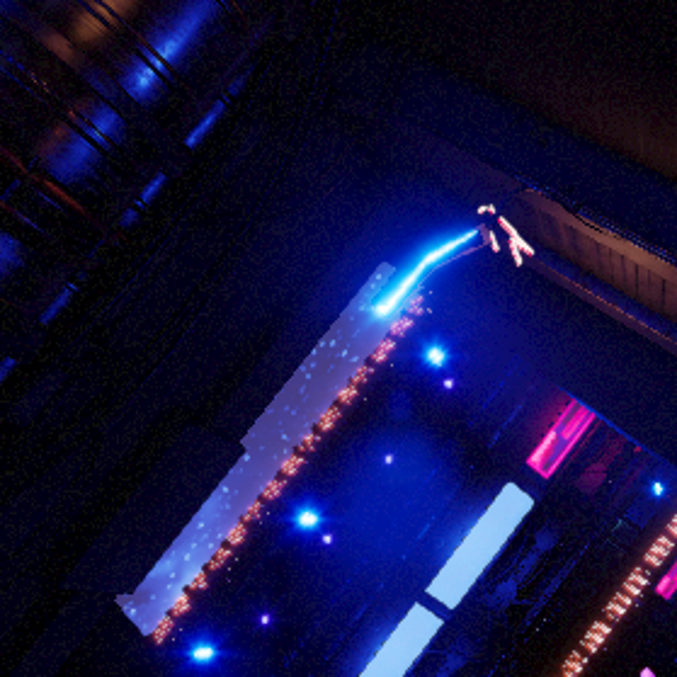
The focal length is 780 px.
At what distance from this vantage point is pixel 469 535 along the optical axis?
81.9 feet

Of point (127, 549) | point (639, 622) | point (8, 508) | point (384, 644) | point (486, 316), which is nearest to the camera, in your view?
point (8, 508)

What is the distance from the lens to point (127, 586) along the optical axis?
12.5m

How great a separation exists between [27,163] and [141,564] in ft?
27.1

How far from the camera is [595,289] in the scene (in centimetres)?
990

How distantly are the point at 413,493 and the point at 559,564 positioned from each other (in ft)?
18.0

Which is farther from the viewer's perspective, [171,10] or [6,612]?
[6,612]

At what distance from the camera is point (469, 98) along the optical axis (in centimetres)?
909

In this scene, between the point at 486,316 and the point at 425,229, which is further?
the point at 486,316

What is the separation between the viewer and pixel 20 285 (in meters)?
6.16

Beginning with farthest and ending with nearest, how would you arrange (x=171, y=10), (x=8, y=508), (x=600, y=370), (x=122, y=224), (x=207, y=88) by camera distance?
(x=600, y=370) > (x=8, y=508) > (x=122, y=224) > (x=207, y=88) > (x=171, y=10)

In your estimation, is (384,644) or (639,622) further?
(639,622)

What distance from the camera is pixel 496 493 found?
24.9 meters

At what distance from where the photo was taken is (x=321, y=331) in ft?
41.8

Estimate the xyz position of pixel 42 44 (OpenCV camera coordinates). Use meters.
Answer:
(-1.95, -1.94, 5.52)

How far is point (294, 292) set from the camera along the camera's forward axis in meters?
12.2

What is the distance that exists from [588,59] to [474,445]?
20049mm

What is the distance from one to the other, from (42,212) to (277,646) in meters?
23.6

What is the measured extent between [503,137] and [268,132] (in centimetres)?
301

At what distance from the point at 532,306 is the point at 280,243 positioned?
743 cm

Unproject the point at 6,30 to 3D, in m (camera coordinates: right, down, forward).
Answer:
(-2.30, -2.14, 5.80)

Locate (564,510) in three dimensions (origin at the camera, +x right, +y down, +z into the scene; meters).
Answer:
(7.87, 6.01, 25.94)

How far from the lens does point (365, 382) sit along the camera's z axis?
44683mm
